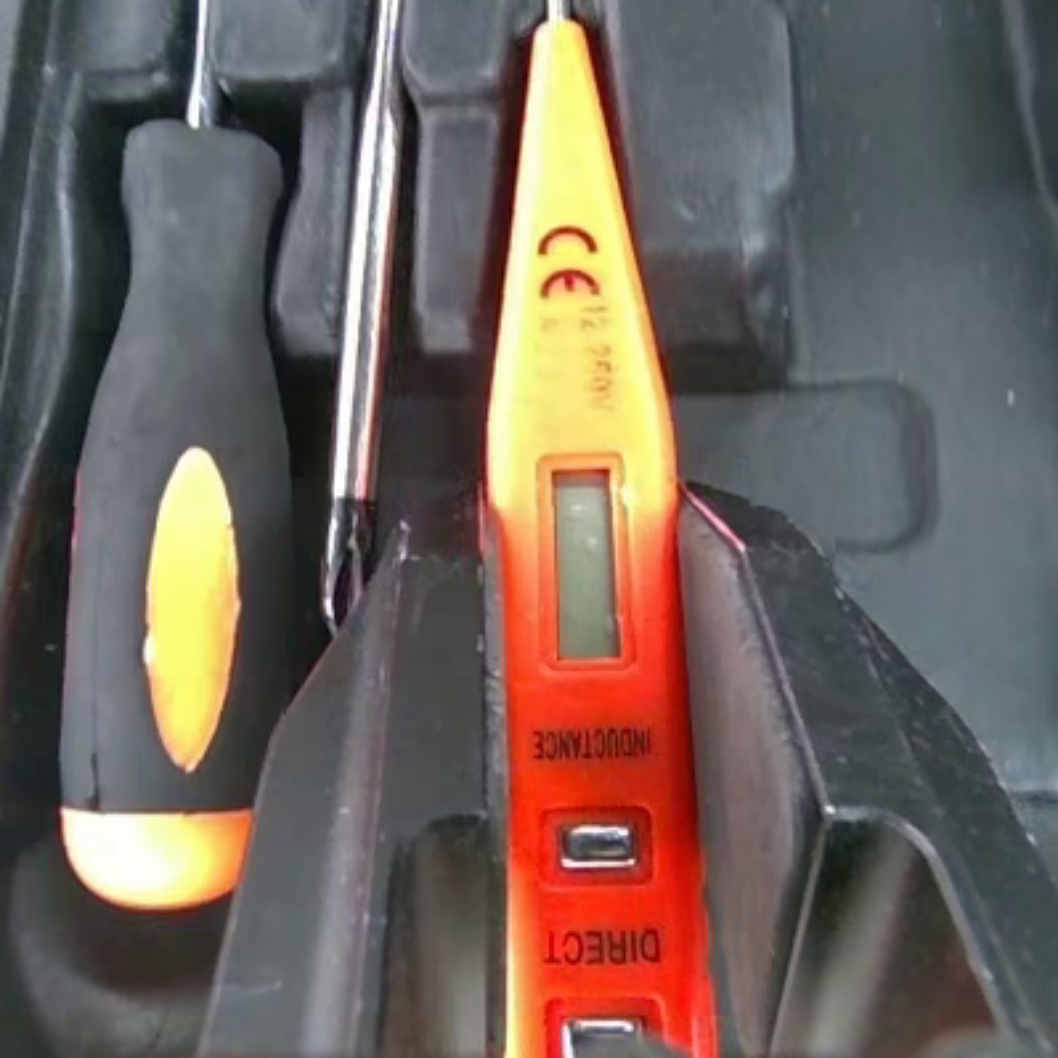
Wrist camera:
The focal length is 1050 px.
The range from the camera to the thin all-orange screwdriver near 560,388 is 4 inches.
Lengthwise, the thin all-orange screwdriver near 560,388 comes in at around 4 inches.
